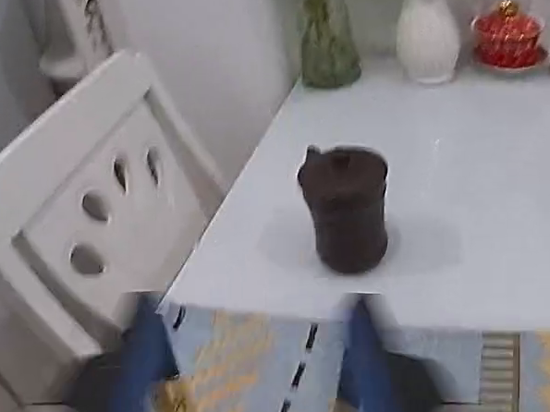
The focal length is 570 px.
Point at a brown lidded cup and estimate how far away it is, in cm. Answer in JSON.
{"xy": [347, 205], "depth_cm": 46.5}
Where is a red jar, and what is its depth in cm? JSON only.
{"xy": [508, 39], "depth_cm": 73.2}
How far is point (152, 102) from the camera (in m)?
0.73
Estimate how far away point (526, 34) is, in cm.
72.3
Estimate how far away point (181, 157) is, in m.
0.76
